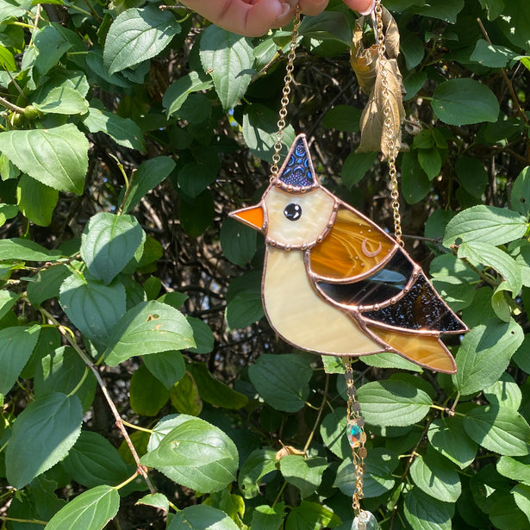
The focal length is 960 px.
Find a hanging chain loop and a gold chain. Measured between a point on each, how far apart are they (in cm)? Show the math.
Hanging chain loop: at (285, 95), depth: about 47.1 cm
Gold chain: at (358, 497), depth: about 51.2 cm
Gap in the image plane: about 20.4 cm
Depth gap = 51.2 - 47.1 = 4.1 cm
Straight-line distance = sqrt(gap in the image plane^2 + depth gap^2) = sqrt(20.4^2 + 4.1^2) = 20.8 cm
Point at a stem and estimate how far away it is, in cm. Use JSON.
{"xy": [107, 396], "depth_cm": 49.1}
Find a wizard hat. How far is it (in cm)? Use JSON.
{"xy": [298, 167], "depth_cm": 46.4}
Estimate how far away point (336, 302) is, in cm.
46.8
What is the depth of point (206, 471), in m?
0.479
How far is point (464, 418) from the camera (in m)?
0.540
